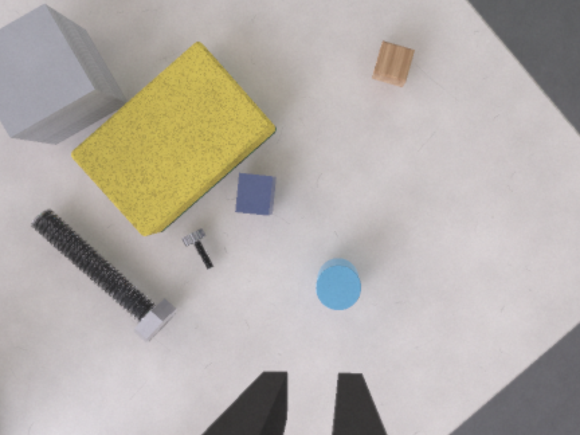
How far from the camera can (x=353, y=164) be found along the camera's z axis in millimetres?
374

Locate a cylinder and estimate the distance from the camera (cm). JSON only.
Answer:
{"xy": [337, 283], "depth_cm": 34.3}

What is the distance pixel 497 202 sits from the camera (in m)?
0.369

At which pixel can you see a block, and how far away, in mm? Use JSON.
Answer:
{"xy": [255, 194], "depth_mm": 357}

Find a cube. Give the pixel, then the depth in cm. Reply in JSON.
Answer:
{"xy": [43, 77], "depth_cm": 33.1}

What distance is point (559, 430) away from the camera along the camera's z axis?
1042 millimetres

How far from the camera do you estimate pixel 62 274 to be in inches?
15.43

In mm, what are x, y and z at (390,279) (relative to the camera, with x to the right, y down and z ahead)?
(66, 40, 376)

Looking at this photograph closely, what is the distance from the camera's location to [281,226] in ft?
1.246

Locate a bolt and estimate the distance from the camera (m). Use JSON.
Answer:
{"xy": [200, 250], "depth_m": 0.375}

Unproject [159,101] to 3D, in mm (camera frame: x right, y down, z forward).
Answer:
(-75, -68, 347)

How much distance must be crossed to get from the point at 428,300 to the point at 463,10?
189 millimetres

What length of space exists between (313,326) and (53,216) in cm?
17.6

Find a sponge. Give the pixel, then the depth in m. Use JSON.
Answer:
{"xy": [173, 141], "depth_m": 0.347}

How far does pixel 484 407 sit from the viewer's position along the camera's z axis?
1051 mm

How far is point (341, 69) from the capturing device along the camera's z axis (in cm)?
37.2

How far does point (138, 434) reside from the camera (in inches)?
15.50
